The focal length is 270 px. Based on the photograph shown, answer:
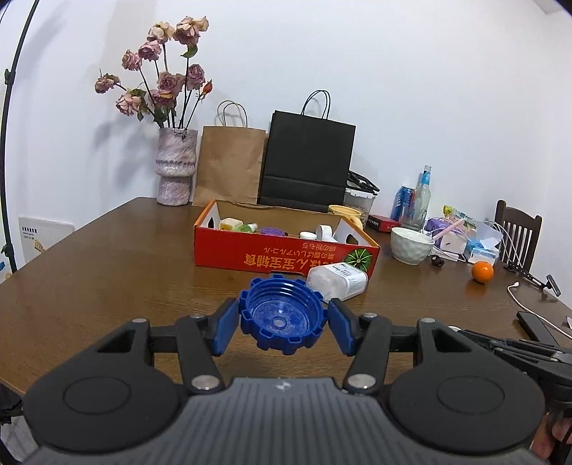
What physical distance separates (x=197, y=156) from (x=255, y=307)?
78.2 centimetres

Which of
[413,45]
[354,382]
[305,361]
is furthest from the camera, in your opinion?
[413,45]

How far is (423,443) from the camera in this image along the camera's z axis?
36mm

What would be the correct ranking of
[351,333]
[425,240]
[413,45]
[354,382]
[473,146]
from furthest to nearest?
[473,146] → [413,45] → [425,240] → [351,333] → [354,382]

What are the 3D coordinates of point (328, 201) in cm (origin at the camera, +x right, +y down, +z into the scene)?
(13.6, -11.4, 81.4)

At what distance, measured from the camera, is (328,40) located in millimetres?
734

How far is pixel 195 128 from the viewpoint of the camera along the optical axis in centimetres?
80.8

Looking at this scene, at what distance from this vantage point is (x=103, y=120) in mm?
751

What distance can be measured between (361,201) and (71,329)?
0.818 m

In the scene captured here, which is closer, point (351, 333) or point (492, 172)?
point (351, 333)

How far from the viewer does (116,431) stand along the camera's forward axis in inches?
1.40

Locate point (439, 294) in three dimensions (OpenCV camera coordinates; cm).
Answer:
(32.1, 11.6, 48.0)

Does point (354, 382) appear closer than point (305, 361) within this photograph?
Yes

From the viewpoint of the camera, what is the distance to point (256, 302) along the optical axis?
0.154 m

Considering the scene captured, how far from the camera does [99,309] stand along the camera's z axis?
277 mm

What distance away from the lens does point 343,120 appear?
0.840m

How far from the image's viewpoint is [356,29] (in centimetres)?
72.1

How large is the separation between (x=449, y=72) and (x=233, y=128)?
0.899 meters

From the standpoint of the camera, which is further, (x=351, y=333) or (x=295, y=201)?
(x=295, y=201)

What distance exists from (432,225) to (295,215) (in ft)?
1.505

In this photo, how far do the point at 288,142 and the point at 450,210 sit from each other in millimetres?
688

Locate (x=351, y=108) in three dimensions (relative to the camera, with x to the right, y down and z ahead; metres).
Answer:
(0.230, -0.447, 0.827)

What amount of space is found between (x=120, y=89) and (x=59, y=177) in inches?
17.79
